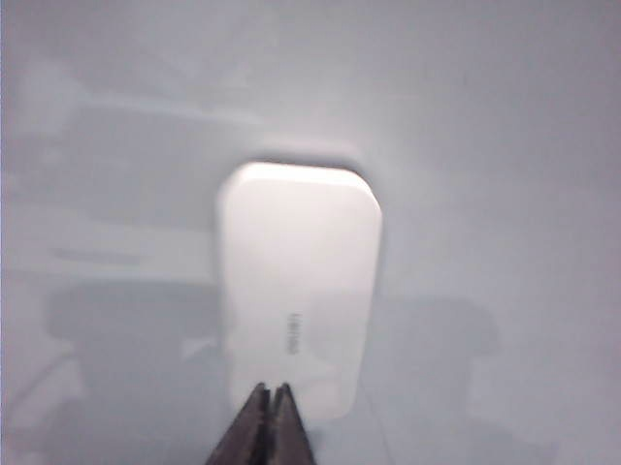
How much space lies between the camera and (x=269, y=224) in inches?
6.95

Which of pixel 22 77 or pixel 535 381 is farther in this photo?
pixel 535 381

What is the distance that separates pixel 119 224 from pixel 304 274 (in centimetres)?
8.2

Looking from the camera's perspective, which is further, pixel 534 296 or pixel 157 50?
pixel 534 296

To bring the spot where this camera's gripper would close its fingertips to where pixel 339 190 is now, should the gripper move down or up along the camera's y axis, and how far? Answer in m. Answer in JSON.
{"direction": "up", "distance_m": 0.053}

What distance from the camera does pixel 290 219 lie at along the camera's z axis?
0.177m

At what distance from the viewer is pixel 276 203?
17.3 centimetres

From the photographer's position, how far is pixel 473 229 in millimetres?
202

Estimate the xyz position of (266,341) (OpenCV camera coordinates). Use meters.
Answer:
(-0.023, 0.051, 0.202)

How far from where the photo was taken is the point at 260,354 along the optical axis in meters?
0.205

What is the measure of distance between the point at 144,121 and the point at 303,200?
2.66 inches

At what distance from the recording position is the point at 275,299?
0.192m

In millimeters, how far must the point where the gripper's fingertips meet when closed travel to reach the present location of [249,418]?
11

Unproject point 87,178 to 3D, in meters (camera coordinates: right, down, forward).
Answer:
(-0.092, -0.021, 0.179)

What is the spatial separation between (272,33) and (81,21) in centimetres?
6.5

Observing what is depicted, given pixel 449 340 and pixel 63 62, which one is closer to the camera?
pixel 63 62

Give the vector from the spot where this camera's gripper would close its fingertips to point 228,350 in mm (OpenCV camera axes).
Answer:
(-32, 18, 108)

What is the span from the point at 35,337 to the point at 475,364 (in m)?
0.223

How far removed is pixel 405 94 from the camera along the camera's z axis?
171 millimetres

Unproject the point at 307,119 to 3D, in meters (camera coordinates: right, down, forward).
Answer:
(-0.004, -0.044, 0.173)

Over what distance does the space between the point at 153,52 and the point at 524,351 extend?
225 millimetres

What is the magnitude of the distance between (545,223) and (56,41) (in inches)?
8.39

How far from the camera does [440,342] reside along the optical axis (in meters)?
0.230

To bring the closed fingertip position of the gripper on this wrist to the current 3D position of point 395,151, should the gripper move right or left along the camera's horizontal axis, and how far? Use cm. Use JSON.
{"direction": "right", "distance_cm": 4.2}

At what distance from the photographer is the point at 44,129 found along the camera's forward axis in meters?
0.168
